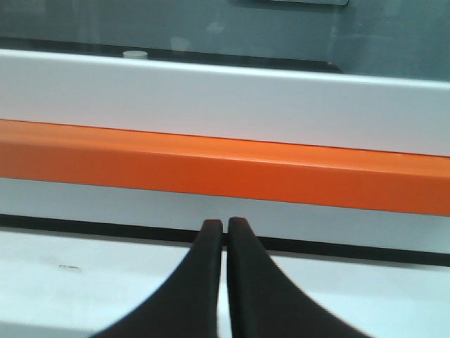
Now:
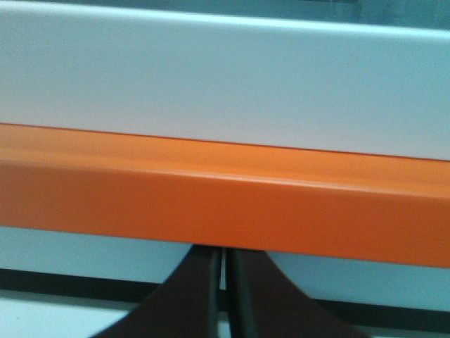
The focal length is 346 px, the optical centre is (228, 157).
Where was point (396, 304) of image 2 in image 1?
[341, 241]
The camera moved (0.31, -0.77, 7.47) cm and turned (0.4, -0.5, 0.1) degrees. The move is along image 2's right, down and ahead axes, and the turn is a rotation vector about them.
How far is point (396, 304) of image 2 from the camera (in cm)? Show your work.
Same point in image 1: (341, 241)
Lens distortion: small
Corrected for the turn = (341, 241) rotated by (-0.4, 0.5, -0.1) degrees = (345, 244)
Shift in y = 244 − 304 = -60 px
Pixels from centre = 244 − 157 = 87 px
Depth = (focal length × move down − pixels from centre × move ahead) / shift = (346 × (-0.77) − 87 × 7.47) / (-60) = (-266.42 − 649.89) / (-60) = -916.31 / (-60) = 15.3 cm
